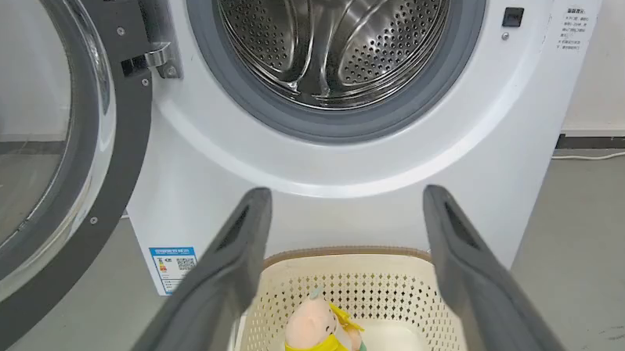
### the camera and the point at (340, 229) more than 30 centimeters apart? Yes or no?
Yes

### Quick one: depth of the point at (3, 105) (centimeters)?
33.0

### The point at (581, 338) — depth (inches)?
22.9

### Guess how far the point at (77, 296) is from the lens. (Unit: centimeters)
72.9

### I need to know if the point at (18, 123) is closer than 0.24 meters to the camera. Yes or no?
No

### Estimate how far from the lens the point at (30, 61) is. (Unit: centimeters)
32.5

